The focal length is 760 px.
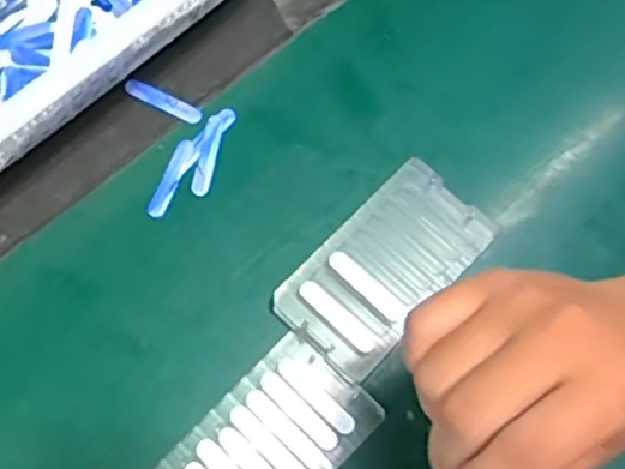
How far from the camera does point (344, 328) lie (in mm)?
412

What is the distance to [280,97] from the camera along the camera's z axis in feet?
1.53

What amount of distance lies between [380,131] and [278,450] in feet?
0.66

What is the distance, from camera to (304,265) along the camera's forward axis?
0.42m

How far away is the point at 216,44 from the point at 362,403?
0.781 feet

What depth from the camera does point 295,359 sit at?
1.330 ft

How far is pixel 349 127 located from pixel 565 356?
0.24m

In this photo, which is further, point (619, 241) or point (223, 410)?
point (619, 241)

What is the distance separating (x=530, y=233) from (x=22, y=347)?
0.29 m

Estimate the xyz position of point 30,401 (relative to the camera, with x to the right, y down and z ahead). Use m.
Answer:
(-0.151, 0.089, 0.397)

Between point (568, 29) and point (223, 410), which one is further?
point (568, 29)

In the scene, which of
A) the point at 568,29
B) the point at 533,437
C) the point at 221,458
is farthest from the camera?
the point at 568,29

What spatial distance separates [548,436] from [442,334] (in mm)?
60

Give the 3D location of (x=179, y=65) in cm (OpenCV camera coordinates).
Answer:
(-8.2, -10.4, 46.9)

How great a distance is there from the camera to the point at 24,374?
1.313 feet

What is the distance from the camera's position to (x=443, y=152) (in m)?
0.47

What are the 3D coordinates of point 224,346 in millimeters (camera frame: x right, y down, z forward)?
(-48, 61, 410)

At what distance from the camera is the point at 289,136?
1.513ft

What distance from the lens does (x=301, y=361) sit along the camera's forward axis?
40.5 centimetres

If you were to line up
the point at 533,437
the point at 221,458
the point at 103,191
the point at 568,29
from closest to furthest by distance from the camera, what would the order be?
the point at 533,437 → the point at 221,458 → the point at 103,191 → the point at 568,29

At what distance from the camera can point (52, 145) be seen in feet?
1.48

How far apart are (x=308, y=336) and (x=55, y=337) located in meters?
0.14

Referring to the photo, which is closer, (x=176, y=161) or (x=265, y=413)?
(x=265, y=413)
